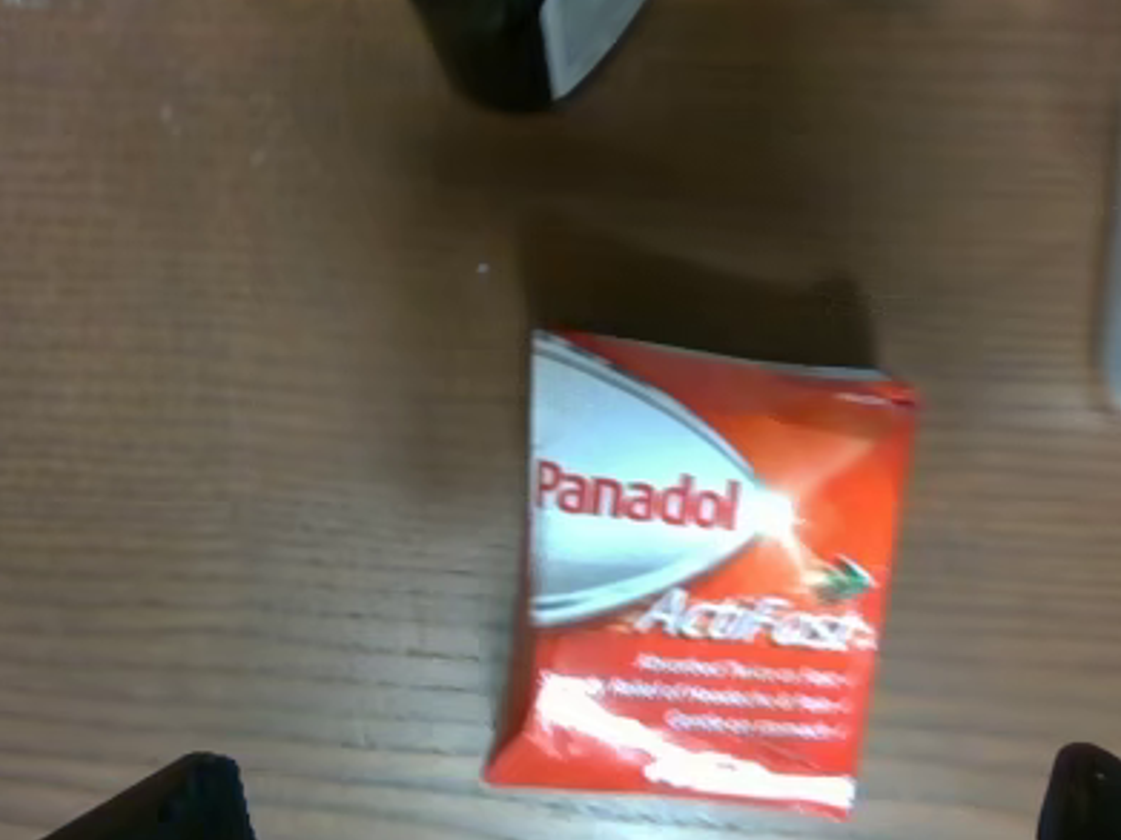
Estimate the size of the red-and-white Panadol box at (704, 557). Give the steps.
Physical size ≈ 7.9 cm
Endpoints: (678, 792), (727, 359)
Size in the image = √((727 − 678)² + (792 − 359)²) = 436 px
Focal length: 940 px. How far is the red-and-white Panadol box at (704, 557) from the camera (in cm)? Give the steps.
Distance = focal length × physical size ÷ size in the image = 940 × 7.9 ÷ 436 = 17.0 cm
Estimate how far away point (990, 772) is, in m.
0.21
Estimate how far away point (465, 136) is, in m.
0.19
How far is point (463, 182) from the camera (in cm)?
19.3
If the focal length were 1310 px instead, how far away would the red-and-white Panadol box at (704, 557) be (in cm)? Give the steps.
Distance = focal length × physical size ÷ size in the image = 1310 × 7.9 ÷ 436 = 23.7 cm
